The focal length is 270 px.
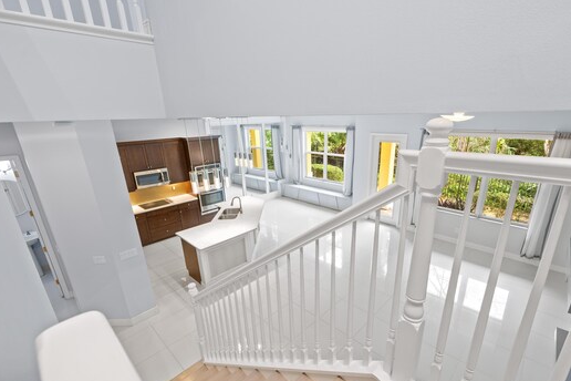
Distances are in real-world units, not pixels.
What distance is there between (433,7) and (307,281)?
4174 mm

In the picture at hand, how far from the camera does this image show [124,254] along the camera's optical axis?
3.72m

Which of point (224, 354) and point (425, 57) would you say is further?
point (224, 354)

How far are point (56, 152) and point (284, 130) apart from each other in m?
6.34

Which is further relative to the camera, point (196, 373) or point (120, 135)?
point (120, 135)

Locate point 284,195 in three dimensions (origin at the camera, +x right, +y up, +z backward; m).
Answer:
(0.05, -0.21, -9.52)

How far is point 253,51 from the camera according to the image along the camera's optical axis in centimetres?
177

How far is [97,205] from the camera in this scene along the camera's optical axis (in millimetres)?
3427

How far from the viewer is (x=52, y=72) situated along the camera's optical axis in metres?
2.10

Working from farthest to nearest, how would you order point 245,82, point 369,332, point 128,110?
point 128,110 → point 245,82 → point 369,332

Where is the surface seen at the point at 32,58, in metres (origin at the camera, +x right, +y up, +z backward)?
(-1.67, 0.87, -2.04)

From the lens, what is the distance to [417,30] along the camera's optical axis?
1.15 m

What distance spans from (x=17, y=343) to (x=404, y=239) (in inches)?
62.6

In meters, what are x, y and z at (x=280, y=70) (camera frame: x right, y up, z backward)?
(-0.02, 0.70, -1.67)

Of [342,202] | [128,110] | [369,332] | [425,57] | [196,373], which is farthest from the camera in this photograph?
[342,202]

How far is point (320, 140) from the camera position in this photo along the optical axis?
8390mm

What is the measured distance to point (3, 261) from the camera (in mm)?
1262

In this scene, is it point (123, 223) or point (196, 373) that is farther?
point (123, 223)

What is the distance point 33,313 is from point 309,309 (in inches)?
127

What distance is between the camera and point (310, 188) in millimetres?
8654

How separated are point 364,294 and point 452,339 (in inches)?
51.4

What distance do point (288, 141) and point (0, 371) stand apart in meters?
8.40

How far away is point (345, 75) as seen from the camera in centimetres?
141
